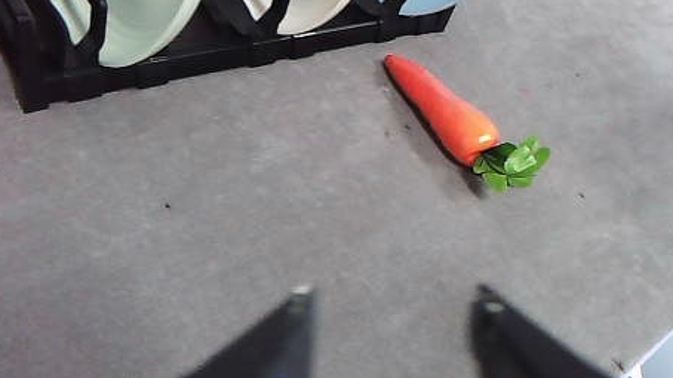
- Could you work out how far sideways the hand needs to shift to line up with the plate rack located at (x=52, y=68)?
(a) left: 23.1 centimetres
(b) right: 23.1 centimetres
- (a) left: 23.1 centimetres
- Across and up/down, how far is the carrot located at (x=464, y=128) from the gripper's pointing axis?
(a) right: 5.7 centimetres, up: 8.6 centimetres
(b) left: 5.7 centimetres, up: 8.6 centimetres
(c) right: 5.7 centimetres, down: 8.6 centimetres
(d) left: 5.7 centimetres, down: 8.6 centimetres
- (c) right: 5.7 centimetres, down: 8.6 centimetres
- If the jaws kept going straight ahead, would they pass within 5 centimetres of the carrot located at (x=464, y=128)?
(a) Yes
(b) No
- (b) No
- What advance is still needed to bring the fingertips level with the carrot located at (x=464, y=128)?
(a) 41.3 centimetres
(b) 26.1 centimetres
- (a) 41.3 centimetres
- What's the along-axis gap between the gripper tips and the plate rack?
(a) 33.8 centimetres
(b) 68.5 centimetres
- (a) 33.8 centimetres
